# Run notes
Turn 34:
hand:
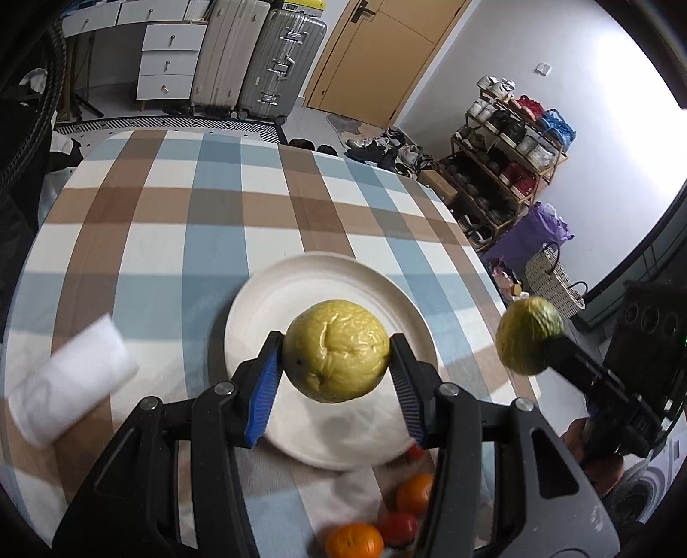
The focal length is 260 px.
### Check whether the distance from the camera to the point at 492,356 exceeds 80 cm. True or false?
false

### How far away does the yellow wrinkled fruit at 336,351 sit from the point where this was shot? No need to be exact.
about 10 cm

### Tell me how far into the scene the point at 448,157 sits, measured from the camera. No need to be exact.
about 180 cm

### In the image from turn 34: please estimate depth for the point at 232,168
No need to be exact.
about 35 cm

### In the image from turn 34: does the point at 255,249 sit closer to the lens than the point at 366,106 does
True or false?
true

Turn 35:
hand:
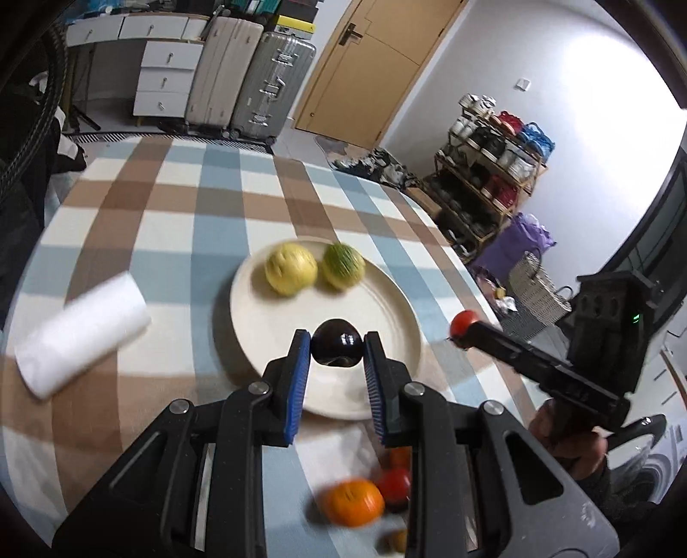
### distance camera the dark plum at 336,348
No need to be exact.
about 13 cm

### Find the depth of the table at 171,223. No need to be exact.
about 27 cm

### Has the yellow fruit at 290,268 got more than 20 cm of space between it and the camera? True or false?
true

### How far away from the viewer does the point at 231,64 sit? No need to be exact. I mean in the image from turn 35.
about 119 cm

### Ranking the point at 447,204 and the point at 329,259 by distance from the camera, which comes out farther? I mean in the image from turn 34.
the point at 447,204

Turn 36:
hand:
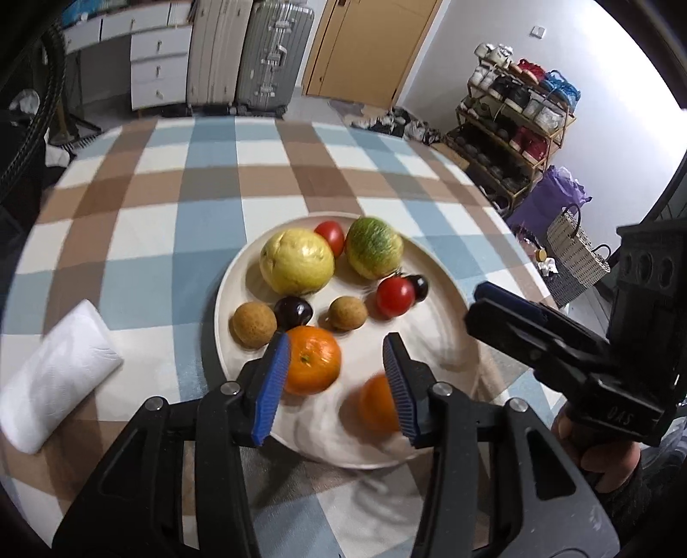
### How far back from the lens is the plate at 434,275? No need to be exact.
about 25 cm

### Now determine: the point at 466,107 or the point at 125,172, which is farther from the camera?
the point at 466,107

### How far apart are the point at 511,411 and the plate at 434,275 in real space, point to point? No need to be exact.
about 20 cm

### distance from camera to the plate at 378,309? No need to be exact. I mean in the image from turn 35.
about 32 cm

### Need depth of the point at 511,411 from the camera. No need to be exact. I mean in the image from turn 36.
about 6 cm

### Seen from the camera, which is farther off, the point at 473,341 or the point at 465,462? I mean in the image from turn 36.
the point at 473,341

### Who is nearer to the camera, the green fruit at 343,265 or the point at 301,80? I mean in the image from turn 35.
the green fruit at 343,265

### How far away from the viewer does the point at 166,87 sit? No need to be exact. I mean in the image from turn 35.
about 111 cm

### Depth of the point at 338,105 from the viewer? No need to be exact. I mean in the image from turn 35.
about 225 cm

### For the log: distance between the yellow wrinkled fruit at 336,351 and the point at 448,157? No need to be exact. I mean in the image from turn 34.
about 211 cm

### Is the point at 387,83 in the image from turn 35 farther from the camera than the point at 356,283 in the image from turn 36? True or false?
true

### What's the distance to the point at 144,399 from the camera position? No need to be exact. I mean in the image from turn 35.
about 15 cm

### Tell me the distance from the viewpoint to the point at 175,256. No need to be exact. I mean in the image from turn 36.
about 20 cm

